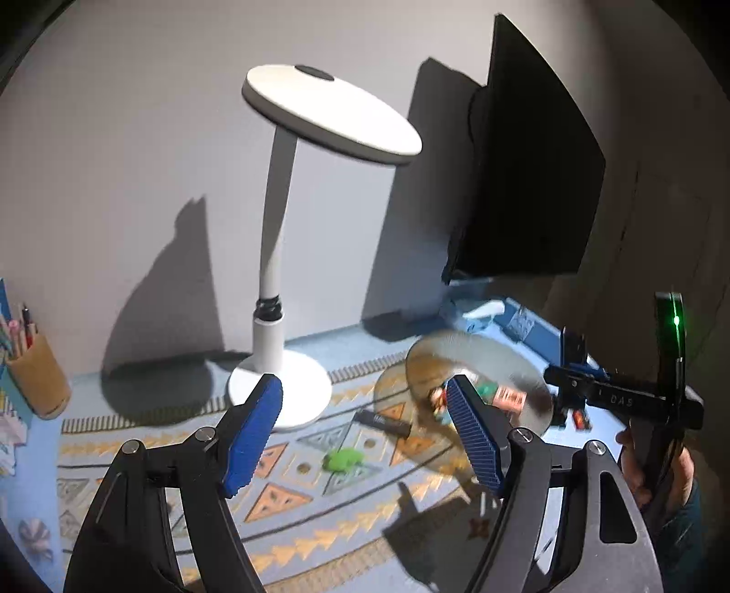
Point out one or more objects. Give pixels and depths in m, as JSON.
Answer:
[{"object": "white lamp", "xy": [305, 392], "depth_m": 0.395}, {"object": "patterned mat", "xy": [283, 497], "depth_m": 0.259}, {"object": "translucent ribbed bowl", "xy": [524, 365], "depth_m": 0.461}]

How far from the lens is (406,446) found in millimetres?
357

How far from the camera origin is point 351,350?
525mm

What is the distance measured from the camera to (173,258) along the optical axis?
0.316 metres

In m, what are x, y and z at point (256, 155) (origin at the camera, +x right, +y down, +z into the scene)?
(-0.137, -0.194, 0.309)

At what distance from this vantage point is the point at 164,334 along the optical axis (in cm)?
35.7

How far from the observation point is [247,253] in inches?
14.80

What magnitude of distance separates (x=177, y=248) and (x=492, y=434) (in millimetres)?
393

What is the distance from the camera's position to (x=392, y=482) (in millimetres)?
303

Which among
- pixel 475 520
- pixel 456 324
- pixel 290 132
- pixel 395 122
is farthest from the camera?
pixel 456 324

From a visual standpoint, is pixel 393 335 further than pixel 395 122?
Yes

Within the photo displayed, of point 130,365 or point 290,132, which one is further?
point 130,365

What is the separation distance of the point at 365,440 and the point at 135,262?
0.403 m

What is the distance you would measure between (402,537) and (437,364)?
0.319 meters

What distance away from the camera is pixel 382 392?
447 mm

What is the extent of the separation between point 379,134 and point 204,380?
41.1cm

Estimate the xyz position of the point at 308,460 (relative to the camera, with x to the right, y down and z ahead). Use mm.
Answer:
(-68, 197, 313)

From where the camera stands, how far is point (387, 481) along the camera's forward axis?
304 millimetres
